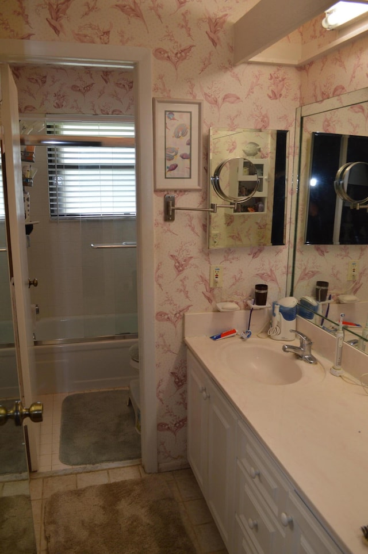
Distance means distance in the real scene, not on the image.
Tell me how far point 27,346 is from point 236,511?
134cm

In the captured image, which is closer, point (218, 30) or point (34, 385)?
point (218, 30)

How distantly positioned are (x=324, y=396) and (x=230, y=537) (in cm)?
67

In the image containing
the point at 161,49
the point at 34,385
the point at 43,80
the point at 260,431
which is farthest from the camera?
the point at 43,80

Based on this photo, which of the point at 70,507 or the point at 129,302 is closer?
the point at 70,507

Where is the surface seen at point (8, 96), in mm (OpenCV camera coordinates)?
(-803, -822, 2020)

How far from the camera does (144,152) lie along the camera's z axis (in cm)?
206

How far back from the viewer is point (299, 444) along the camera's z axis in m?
1.28

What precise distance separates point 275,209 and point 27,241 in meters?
2.29

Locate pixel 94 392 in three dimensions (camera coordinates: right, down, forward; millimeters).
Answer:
(-683, 873, 3355)

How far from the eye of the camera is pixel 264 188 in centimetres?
219

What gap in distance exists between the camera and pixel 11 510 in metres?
1.08

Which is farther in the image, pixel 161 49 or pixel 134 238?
pixel 134 238

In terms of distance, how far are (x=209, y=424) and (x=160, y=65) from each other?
164cm

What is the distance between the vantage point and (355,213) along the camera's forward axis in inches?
72.4

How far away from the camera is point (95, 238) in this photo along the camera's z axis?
146 inches

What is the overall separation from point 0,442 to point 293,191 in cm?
179

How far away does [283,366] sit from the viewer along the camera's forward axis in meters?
2.01

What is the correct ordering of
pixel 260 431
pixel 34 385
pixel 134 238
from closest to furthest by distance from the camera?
pixel 260 431 → pixel 34 385 → pixel 134 238

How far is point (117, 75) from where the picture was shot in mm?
3170

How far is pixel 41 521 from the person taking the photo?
80.9 inches

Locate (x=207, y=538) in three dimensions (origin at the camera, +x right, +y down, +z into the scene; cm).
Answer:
(11, 116, 196)

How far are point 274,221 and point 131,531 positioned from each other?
1.61 meters
